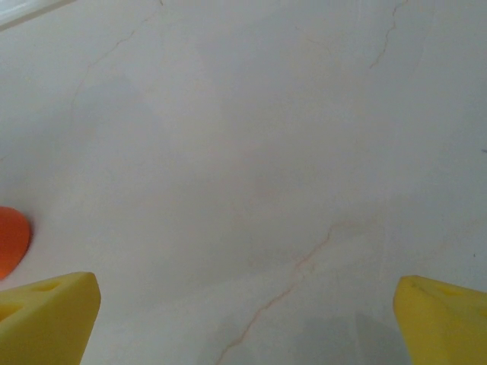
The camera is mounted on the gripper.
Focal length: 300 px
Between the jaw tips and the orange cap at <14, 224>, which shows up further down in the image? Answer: The jaw tips.
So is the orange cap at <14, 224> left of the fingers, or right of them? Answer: Left.
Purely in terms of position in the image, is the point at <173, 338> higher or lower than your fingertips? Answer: Lower.
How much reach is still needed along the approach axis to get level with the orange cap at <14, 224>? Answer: 9.1 cm.
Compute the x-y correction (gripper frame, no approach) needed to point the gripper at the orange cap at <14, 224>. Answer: Left: 15.2 cm, down: 4.0 cm.
